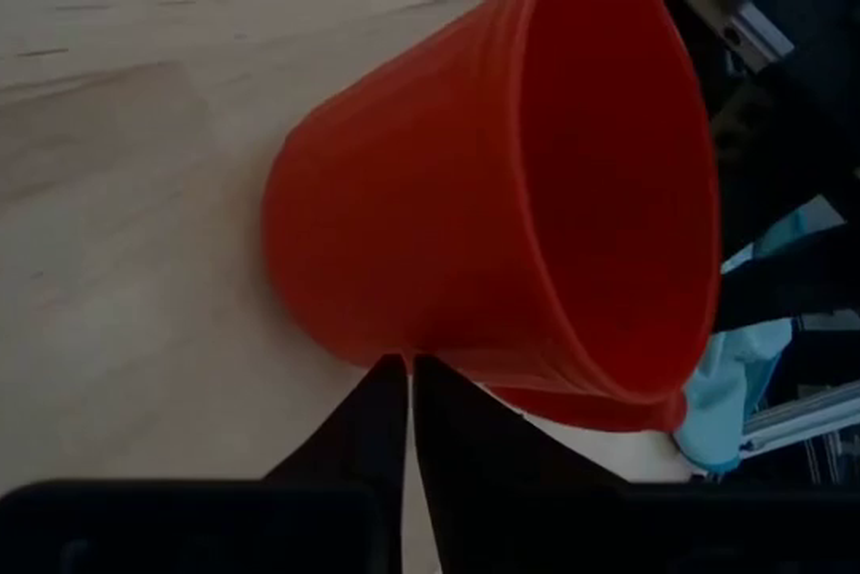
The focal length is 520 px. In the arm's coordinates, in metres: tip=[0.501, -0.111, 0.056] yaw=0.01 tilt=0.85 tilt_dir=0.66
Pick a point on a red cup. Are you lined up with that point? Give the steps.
Red cup: pixel (491, 204)
Going straight down, the gripper lands at: (272, 374)
Gap right in the image ≈ -0.013 m, ignoring height (the point only appears right of the landing spot because of the viewpoint)
Gap up in the image ≈ 0.029 m
Image right, in the arm's axes = (cos(yaw), sin(yaw)) = (cos(0.01), sin(0.01)) = (1.000, 0.010)
Image up, in the arm's axes = (-sin(yaw), cos(yaw)) = (-0.010, 1.000)
Move = gap right × image right + gap up × image up = -0.013 × (1.000, 0.010) + 0.029 × (-0.010, 1.000) = (-0.013, 0.029) m
New position = tip + move = (0.501, -0.111) + (-0.013, 0.029) = (0.488, -0.082) m
Length of the move = √((-0.013)² + 0.029²) = 0.032 m
Lined up (within 0.02 m)? 0.032 ≥ 0.02, so no
